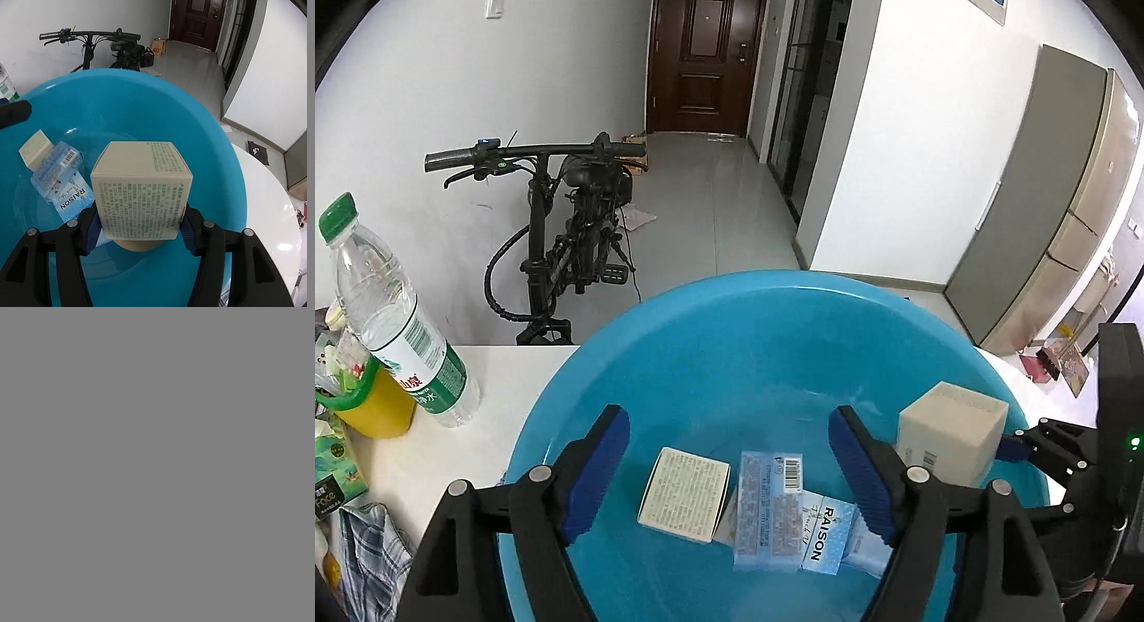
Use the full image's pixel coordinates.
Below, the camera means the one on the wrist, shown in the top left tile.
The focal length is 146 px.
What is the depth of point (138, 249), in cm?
12.4
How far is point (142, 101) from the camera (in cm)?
18.6
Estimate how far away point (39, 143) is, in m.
0.17
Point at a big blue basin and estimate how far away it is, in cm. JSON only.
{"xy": [162, 94], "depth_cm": 16.3}
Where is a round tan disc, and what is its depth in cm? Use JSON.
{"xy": [137, 245], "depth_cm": 12.4}
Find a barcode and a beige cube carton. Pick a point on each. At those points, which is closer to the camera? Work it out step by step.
Barcode: at (68, 157), depth: about 17.1 cm
Beige cube carton: at (141, 186), depth: about 7.9 cm
Comparison: 7.9 < 17.1
Closer to the camera: beige cube carton
